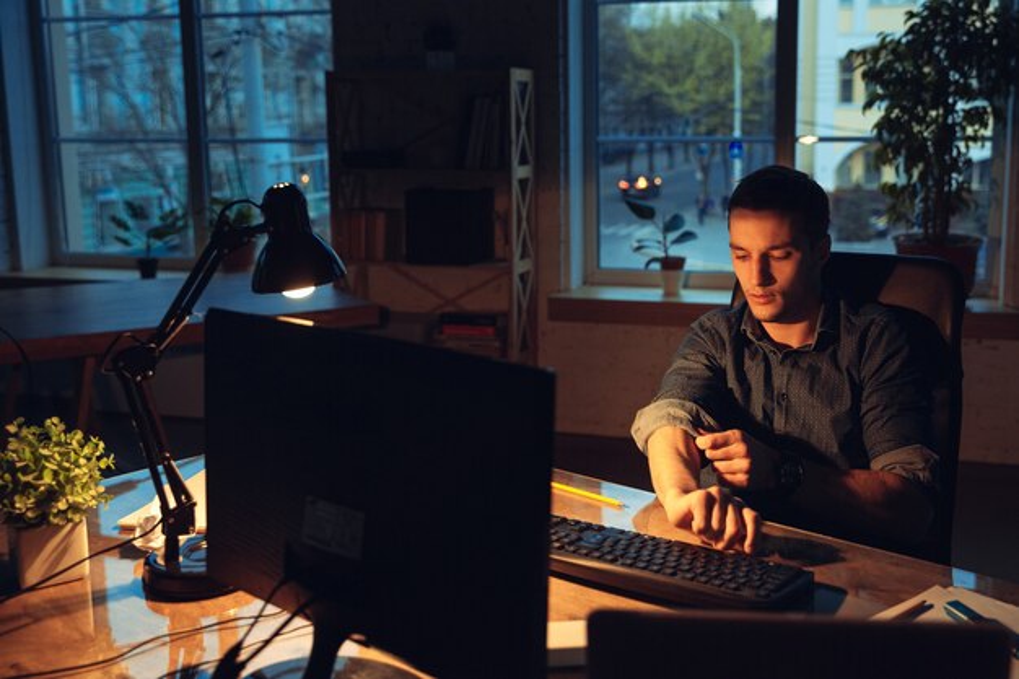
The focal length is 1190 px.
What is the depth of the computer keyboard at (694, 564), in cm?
162.4
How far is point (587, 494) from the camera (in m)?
2.046
